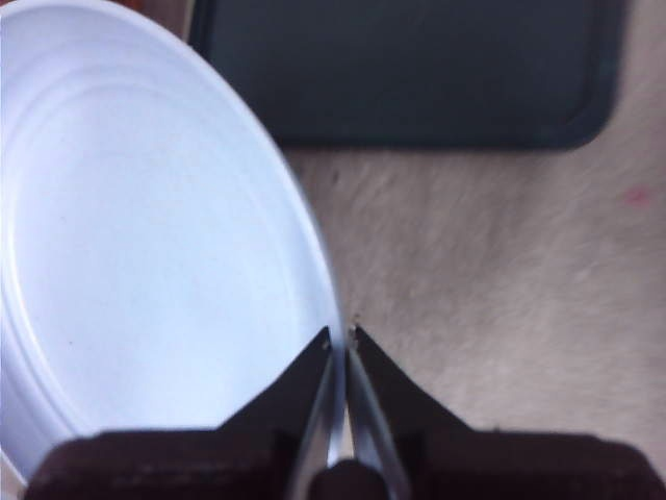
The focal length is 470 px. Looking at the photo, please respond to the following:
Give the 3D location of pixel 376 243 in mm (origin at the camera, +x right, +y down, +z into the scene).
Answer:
(20, -3, 274)

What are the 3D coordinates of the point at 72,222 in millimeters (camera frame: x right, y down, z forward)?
(-103, -10, 181)

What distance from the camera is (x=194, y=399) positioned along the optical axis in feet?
0.579

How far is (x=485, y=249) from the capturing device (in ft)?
0.827

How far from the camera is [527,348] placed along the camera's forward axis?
0.239m

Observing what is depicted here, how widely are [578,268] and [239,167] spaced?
0.178m

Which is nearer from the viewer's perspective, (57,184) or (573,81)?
(57,184)

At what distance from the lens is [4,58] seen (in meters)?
0.158

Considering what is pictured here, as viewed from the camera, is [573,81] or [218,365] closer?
[218,365]

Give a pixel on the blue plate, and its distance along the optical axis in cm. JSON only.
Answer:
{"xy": [135, 261], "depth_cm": 17.6}

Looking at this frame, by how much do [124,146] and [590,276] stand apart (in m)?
0.215

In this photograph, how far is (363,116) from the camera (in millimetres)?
280

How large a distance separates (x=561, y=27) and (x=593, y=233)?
10.9cm

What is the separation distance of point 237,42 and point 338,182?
0.410 feet

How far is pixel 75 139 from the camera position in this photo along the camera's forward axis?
16.9 cm

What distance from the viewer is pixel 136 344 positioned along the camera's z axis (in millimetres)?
184

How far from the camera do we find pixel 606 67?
0.233 metres

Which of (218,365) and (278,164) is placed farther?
(218,365)
